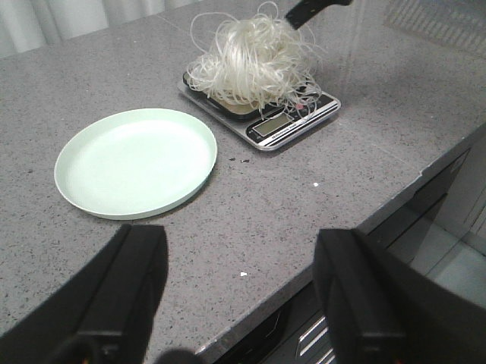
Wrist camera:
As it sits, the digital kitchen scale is 4 cm tall.
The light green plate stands 2 cm high.
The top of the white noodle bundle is 11 cm above the countertop.
